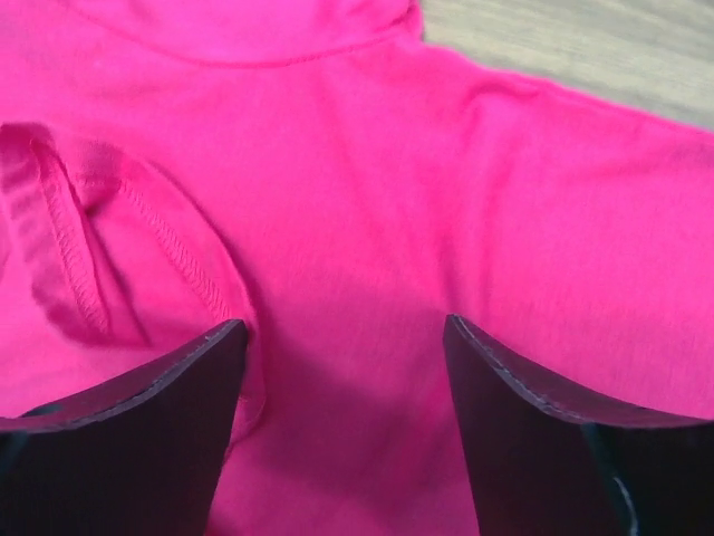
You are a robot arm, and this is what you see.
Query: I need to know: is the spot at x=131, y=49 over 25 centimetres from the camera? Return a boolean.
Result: false
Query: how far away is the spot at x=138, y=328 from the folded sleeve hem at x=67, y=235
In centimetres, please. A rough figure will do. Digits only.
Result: 5
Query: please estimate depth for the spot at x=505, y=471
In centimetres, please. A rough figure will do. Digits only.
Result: 9
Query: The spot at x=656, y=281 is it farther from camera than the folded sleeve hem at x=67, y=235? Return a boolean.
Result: false
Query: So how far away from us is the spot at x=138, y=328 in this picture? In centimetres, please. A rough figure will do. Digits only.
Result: 17
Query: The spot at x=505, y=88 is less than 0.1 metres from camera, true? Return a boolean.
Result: false
